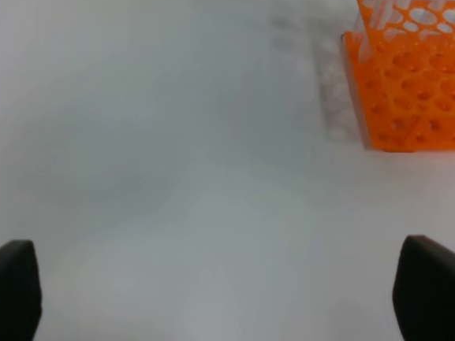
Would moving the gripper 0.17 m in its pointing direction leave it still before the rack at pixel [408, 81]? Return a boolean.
True
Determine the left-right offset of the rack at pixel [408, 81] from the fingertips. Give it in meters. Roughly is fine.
Right by 0.19 m
